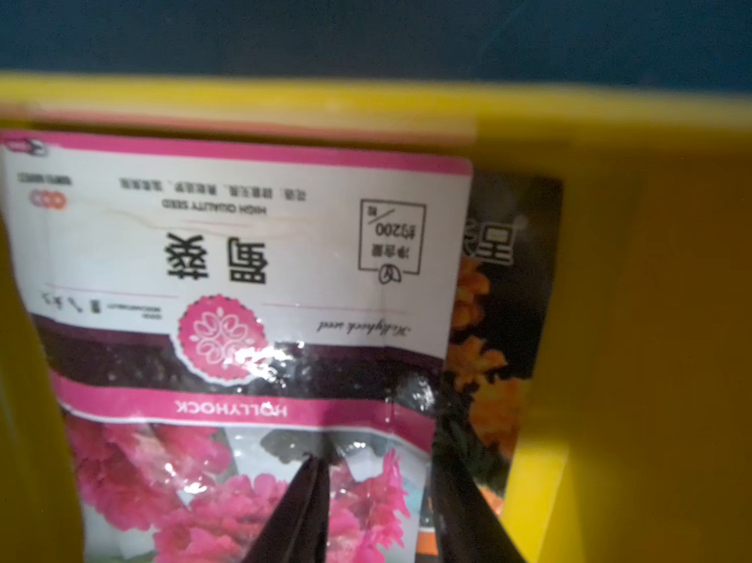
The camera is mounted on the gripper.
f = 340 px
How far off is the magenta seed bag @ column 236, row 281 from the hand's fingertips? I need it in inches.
roughly 2.6 inches

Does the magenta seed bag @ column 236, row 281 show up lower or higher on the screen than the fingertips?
higher

